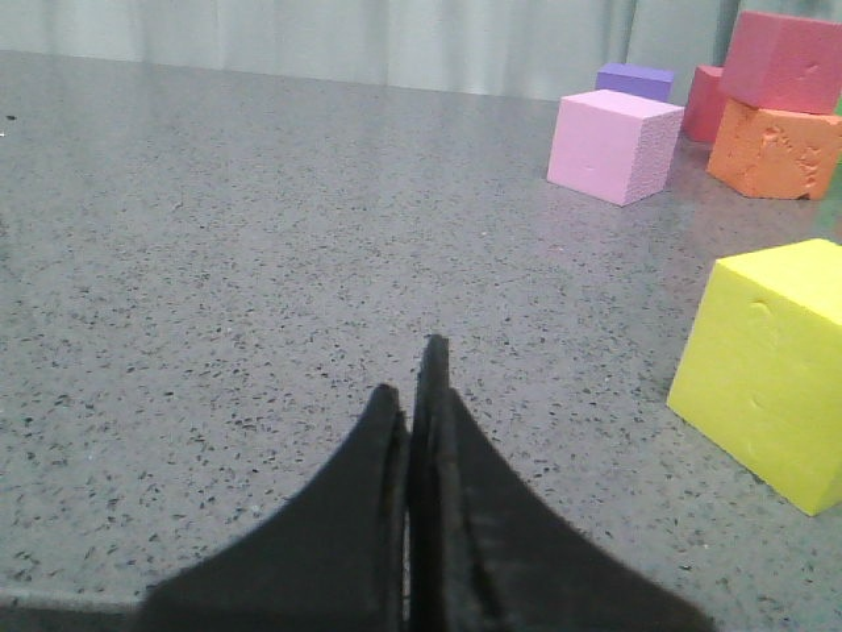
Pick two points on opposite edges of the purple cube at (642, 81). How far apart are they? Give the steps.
Physical size ≈ 6.0 cm
Edge pixels: (597, 73), (670, 86)
Apparent size = sqrt((670 - 597)^2 + (86 - 73)^2) = 74 px
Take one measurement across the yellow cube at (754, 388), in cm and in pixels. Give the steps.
Physical size ≈ 7.3 cm
Edge pixels: (754, 253), (754, 472)
Apparent size = 472 - 253 = 219 px
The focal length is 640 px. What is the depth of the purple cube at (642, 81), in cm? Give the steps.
Distance from the camera = focal length * physical size / apparent size = 640 * 6.0 / 74 = 51.9 cm
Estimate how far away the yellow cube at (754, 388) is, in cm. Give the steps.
Distance from the camera = focal length * physical size / apparent size = 640 * 7.3 / 219 = 21.3 cm
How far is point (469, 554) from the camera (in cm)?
6.9
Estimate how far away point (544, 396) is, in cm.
24.4
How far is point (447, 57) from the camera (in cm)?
71.6
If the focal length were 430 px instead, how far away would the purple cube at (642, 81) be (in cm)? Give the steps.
Distance from the camera = focal length * physical size / apparent size = 430 * 6.0 / 74 = 34.9 cm
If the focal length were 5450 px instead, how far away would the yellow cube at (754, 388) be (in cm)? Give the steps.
Distance from the camera = focal length * physical size / apparent size = 5450 * 7.3 / 219 = 181.7 cm
